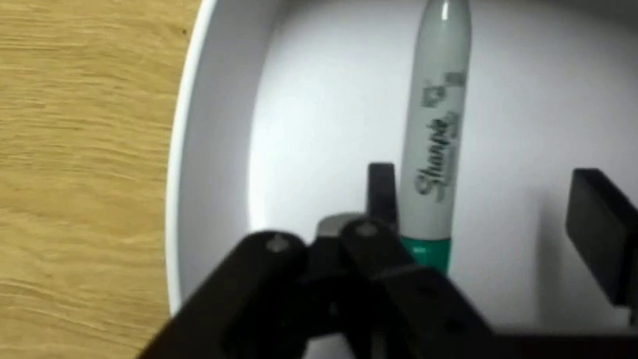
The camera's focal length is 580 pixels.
**Question:** Distance of the point at x=392, y=276 from the lens? [meters] Round it.
**Answer:** 0.10 m.

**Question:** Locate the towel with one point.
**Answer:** Not in the image.

**Question:** How far away from the viewer does the white bowl near x=216, y=97 sit? [meters] Round it.
**Answer:** 0.20 m.

**Question:** The grey Sharpie marker — depth? [meters] Round it.
**Answer:** 0.20 m.

